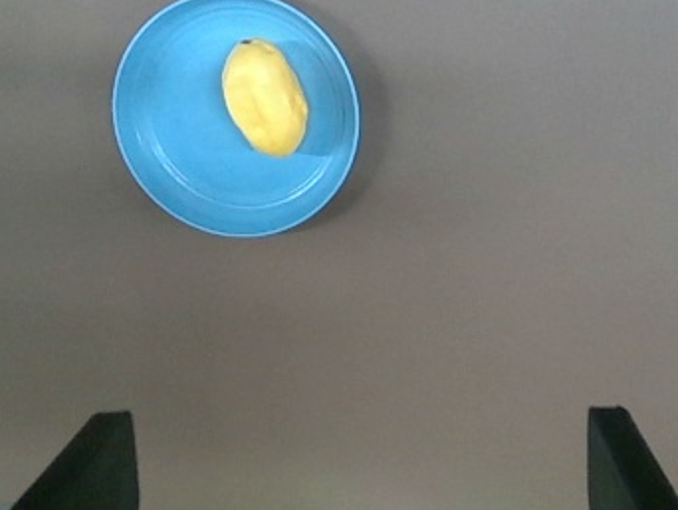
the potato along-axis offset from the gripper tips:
40 cm.
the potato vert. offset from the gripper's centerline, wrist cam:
5 cm up.
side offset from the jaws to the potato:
9 cm left.
